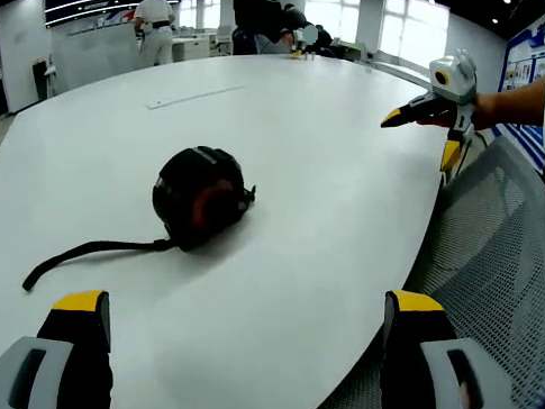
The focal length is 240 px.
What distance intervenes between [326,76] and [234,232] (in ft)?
3.097

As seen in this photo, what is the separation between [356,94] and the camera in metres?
0.738

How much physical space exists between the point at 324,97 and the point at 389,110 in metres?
0.226

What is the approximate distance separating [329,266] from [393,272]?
7.3 cm

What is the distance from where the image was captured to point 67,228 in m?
0.201

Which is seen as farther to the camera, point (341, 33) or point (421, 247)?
point (341, 33)

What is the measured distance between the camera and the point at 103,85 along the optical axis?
0.646 m

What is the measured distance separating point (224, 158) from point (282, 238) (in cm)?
10.0

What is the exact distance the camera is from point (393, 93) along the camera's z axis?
90.9cm

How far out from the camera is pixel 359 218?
27.4cm

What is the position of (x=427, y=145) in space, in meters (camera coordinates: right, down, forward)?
(0.393, -0.138, 0.492)

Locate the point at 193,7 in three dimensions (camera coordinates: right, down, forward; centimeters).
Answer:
(-219.1, -564.9, 480.2)

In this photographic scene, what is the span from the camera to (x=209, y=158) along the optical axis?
0.187 m

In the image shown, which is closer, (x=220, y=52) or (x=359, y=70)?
(x=359, y=70)

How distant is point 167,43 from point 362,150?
2503 mm

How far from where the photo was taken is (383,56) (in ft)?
13.260

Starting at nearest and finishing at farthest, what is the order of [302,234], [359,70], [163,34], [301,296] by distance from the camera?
[301,296] → [302,234] → [359,70] → [163,34]

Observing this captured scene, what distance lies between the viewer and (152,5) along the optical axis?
1546 millimetres

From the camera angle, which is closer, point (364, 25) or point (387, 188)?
point (387, 188)

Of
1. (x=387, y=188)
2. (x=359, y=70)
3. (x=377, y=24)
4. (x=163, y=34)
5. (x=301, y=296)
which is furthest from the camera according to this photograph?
(x=377, y=24)

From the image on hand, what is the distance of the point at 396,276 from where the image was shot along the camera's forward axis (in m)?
0.215

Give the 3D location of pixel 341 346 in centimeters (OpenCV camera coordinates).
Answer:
(5.6, 11.5, 16.1)

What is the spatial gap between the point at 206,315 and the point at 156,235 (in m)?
0.101
